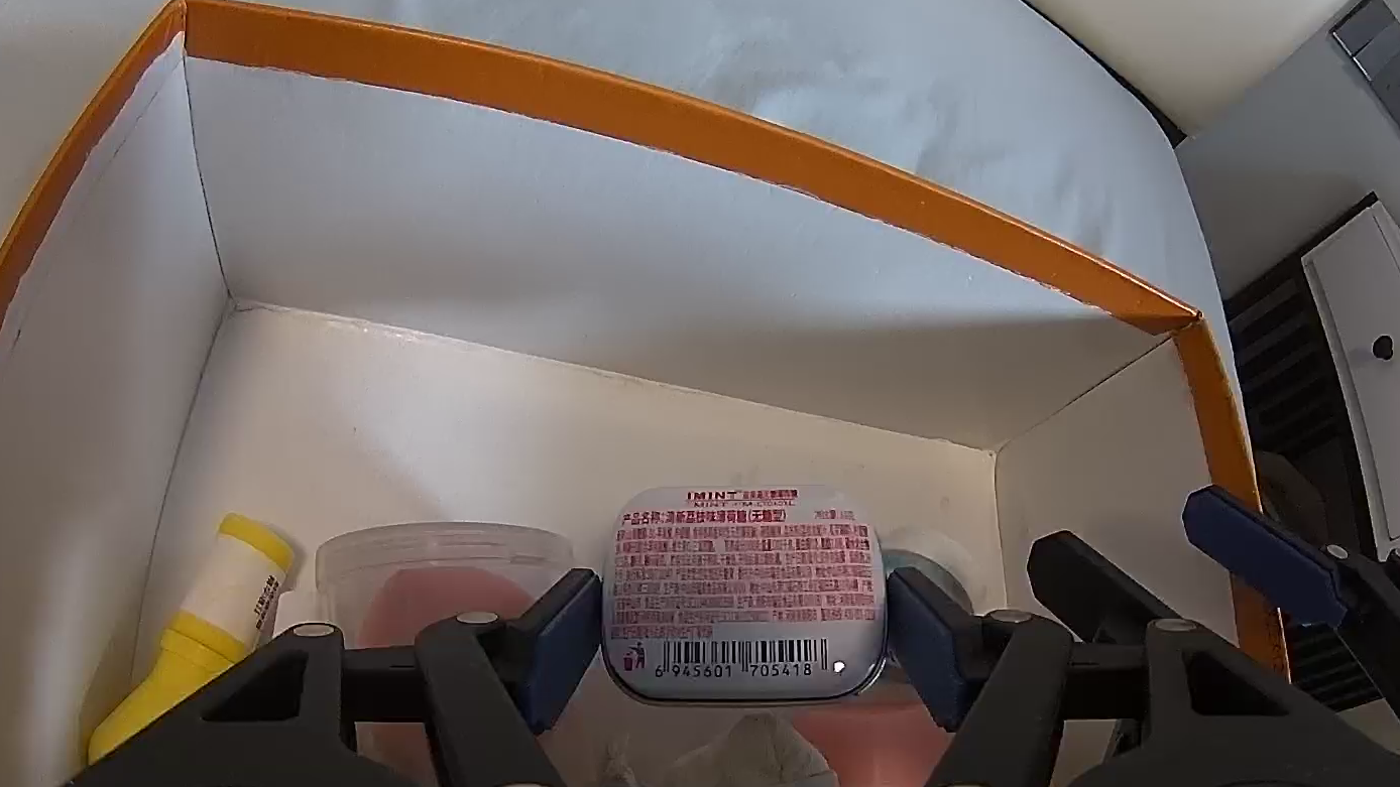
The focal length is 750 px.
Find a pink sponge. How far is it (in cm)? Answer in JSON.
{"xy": [422, 579], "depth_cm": 15.1}
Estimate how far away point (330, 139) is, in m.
0.15
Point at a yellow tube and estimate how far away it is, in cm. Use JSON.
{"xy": [231, 591], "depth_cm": 14.9}
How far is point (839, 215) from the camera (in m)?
0.18
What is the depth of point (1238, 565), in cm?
17.3
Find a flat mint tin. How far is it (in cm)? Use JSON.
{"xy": [744, 591], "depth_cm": 13.1}
